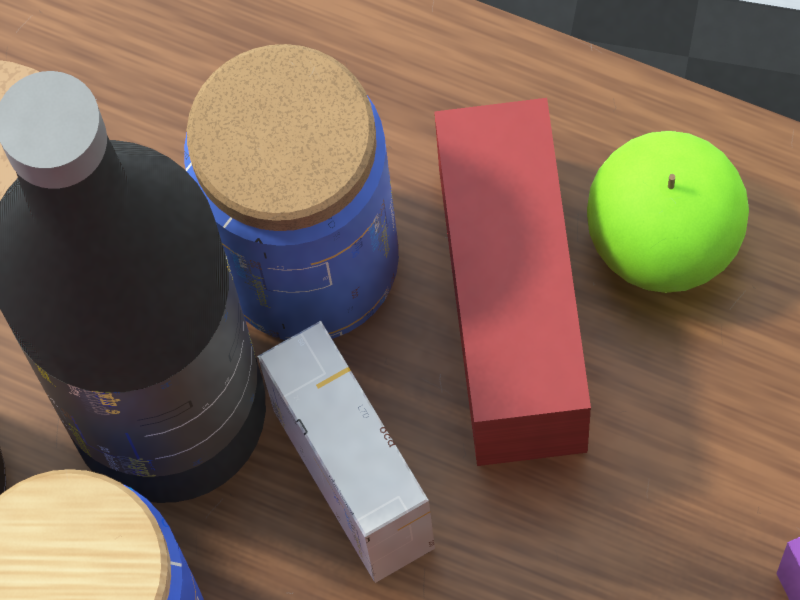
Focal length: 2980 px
Would the block at pixel (513, 282) make it through a 20mm-wide passage? Reply YES or NO. NO
What is the Euclidean distance between the box at pixel (348, 451) and the block at pixel (513, 282)? about 90mm
What's the depth to the jar at pixel (296, 188)? about 1020mm
How far from the bottle at pixel (123, 298) is the jar at pixel (296, 188)? about 106mm
The block at pixel (513, 282), length end to end? about 134mm
the bottle vs the block at pixel (513, 282), which is further away the block
